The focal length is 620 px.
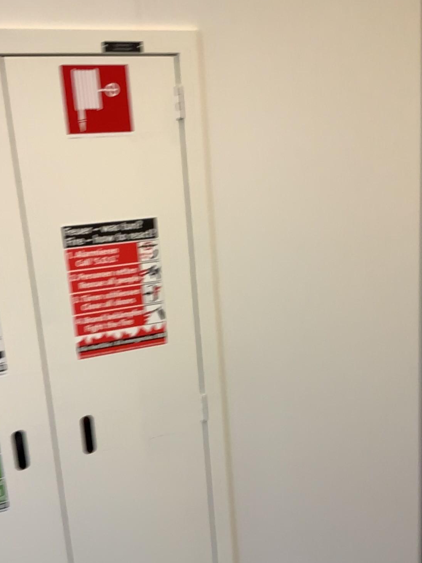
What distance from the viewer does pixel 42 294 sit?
127cm

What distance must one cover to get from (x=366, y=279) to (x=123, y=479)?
2.53 feet

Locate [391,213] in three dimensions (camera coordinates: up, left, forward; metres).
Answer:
(0.17, -0.46, 1.57)

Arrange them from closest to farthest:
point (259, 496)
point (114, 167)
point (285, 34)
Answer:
point (114, 167) < point (285, 34) < point (259, 496)

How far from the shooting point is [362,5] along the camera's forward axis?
1452 millimetres

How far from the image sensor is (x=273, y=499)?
1571 millimetres

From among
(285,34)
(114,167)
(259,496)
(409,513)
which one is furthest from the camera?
(409,513)

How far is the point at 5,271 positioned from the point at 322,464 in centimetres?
95

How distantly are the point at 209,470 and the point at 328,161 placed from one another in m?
0.80

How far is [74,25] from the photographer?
1.22 m

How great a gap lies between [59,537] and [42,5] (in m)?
1.11

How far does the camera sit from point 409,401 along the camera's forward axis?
169cm

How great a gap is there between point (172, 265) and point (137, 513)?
1.92ft

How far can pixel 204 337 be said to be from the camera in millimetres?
1421

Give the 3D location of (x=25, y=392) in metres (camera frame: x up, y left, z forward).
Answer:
(-0.23, 0.39, 1.28)

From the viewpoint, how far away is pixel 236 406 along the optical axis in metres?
1.49

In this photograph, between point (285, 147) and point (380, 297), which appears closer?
point (285, 147)

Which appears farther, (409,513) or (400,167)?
(409,513)

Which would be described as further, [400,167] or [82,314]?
[400,167]

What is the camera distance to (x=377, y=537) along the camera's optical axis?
1.73 meters

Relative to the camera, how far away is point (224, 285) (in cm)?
143

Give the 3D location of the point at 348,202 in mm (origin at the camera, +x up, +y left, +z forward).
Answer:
(194, -338, 1522)

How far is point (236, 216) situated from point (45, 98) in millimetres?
477
